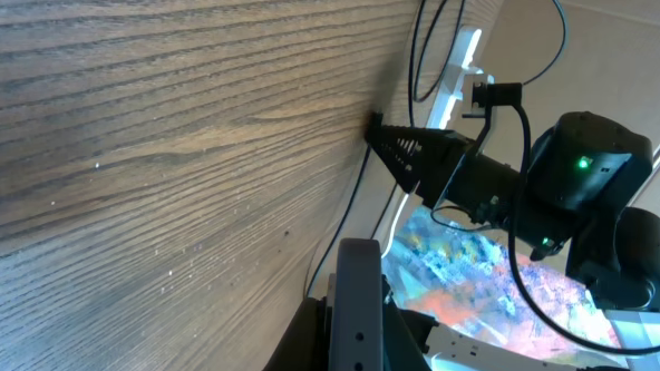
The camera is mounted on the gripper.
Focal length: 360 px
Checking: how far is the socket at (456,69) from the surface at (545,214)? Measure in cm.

34.8 centimetres

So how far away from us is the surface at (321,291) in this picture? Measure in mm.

514 millimetres

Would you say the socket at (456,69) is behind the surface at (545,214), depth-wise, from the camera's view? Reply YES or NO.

YES

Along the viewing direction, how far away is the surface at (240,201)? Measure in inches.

9.3 inches

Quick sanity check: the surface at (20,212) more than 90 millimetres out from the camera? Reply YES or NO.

YES

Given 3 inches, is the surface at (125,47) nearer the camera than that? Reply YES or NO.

NO

